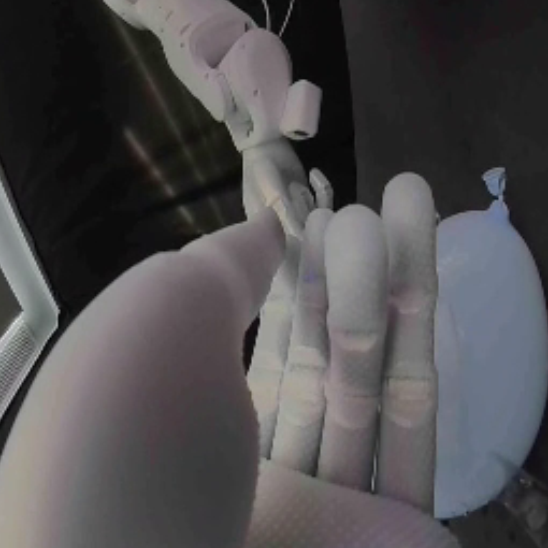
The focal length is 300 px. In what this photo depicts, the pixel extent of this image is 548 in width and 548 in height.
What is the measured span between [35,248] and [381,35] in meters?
1.654

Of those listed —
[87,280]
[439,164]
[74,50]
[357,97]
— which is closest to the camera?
[439,164]

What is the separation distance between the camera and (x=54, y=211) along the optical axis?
116.2cm

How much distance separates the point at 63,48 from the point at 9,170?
1.961ft

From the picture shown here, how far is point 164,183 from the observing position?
1167 millimetres

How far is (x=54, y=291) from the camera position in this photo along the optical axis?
1336 mm

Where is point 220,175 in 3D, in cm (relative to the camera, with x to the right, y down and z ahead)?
(-21.3, -33.0, 117.4)

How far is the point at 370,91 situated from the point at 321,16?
63.0cm

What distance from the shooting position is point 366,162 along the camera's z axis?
1.923 feet

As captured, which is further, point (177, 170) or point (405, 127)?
point (177, 170)

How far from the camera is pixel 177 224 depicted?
1.249m

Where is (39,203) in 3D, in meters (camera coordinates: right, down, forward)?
(-1.143, -0.328, 1.135)

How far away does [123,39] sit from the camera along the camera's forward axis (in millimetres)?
915

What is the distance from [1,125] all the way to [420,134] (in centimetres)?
165.8

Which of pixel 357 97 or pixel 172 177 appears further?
pixel 172 177

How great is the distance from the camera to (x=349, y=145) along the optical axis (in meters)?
1.111

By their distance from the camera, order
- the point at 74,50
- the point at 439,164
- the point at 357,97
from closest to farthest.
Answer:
1. the point at 439,164
2. the point at 357,97
3. the point at 74,50

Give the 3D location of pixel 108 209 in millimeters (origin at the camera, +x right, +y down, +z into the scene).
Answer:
(-747, -259, 1190)

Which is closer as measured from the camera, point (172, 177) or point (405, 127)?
point (405, 127)

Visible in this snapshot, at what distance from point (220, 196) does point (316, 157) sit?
416 millimetres

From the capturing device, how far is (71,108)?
987mm

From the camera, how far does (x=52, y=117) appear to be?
985 millimetres

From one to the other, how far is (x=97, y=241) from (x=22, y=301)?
0.491 metres
